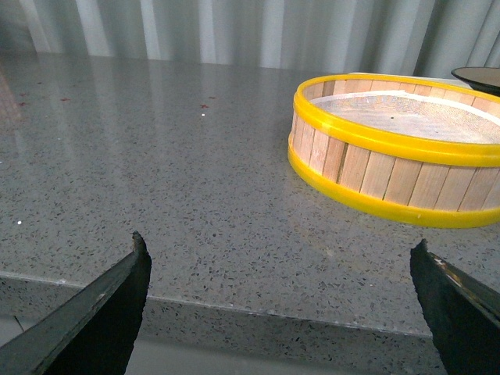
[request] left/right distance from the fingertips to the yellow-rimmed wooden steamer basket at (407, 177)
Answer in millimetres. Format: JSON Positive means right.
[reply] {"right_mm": 104}
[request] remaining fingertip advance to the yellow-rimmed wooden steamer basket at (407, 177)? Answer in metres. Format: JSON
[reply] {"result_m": 0.119}
